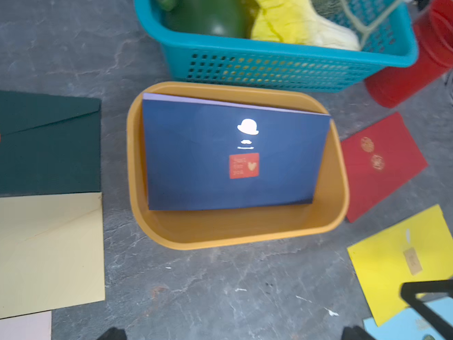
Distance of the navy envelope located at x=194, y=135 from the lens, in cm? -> It's about 25 cm away.
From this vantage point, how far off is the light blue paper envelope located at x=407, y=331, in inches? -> That's 14 in.
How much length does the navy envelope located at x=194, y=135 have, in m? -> Somewhere around 0.21 m.
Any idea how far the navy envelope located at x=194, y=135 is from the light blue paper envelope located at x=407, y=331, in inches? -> 16 in or so.
